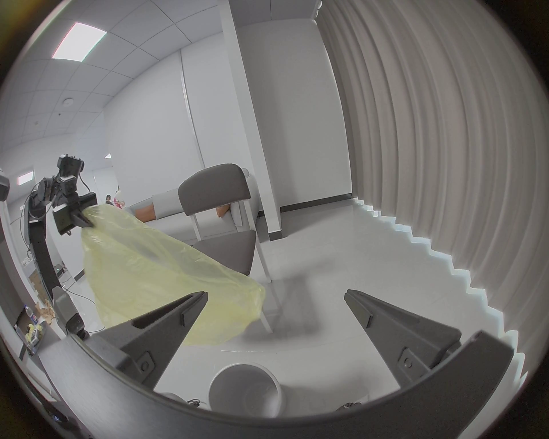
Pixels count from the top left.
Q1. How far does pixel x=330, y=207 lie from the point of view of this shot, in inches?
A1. 77.0in

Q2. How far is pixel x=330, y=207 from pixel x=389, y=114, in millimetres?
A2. 1310mm

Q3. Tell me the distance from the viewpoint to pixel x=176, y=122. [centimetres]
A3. 166.0cm

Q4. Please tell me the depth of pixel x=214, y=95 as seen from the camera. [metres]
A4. 1.529m

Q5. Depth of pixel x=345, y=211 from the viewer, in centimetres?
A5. 173.5cm

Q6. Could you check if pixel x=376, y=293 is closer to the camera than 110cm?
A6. yes

